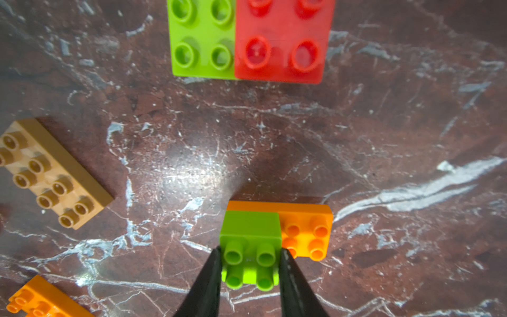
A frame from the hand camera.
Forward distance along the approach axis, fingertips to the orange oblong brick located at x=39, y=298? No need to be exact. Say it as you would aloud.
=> Two centimetres
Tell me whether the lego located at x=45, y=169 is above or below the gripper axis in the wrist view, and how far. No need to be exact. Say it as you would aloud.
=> Up: three centimetres
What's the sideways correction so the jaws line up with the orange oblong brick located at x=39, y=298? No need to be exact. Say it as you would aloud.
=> Left: eighteen centimetres
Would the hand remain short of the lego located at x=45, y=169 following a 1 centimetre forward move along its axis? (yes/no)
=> Yes
